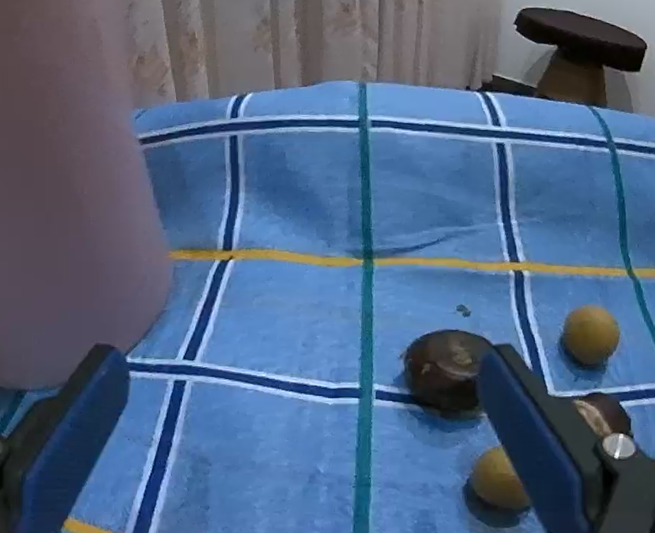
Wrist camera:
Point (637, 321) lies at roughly 21.1 cm from the camera.
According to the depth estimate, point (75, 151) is 14.9 cm from the camera.
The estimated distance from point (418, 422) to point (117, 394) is 11.8 cm.
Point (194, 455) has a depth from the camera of 16.3 cm.
